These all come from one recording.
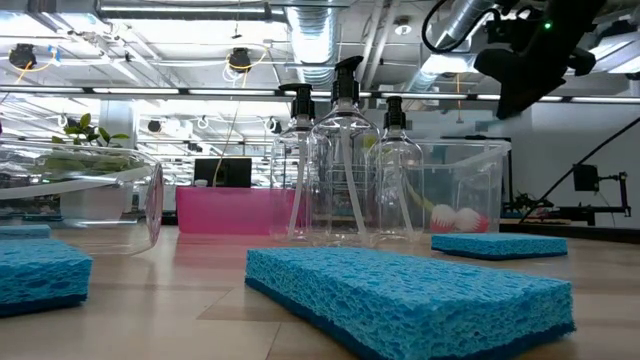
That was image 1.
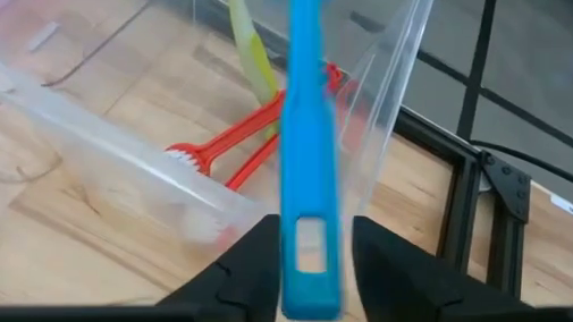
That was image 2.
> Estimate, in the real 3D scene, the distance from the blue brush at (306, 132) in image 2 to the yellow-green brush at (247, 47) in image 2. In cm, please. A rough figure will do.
19
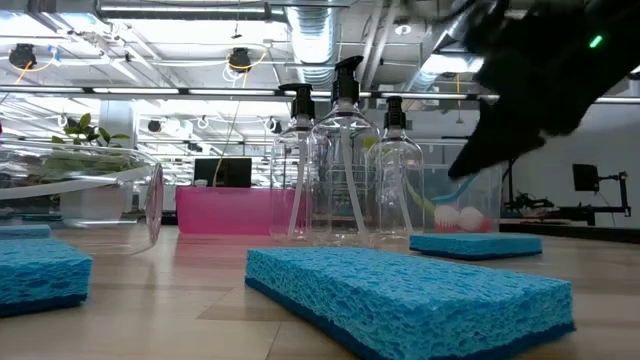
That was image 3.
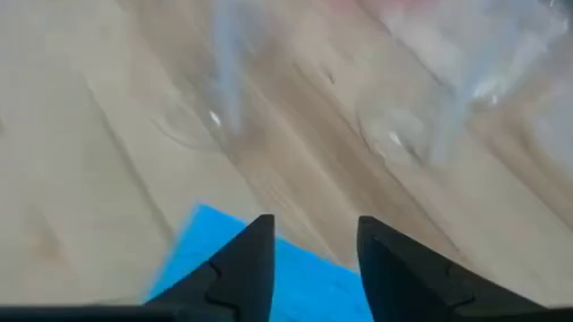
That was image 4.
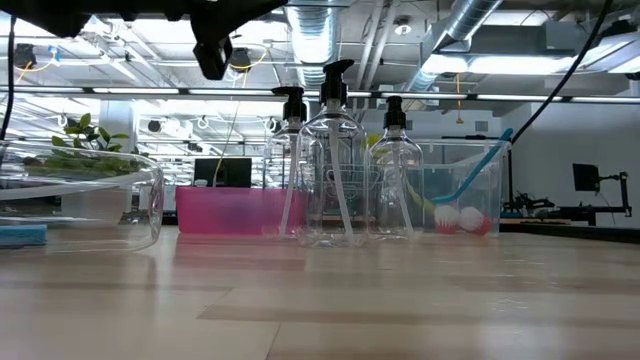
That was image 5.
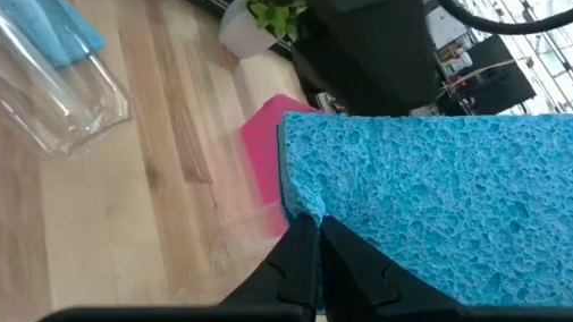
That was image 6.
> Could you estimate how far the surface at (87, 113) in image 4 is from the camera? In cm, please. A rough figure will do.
21
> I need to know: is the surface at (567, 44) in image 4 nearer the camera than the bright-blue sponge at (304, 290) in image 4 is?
no
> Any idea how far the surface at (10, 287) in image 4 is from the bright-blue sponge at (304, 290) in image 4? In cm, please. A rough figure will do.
14
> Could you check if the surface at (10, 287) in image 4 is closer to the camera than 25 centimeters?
yes
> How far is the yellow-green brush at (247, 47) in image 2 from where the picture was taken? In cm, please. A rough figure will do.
29
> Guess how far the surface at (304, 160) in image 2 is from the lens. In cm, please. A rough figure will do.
11
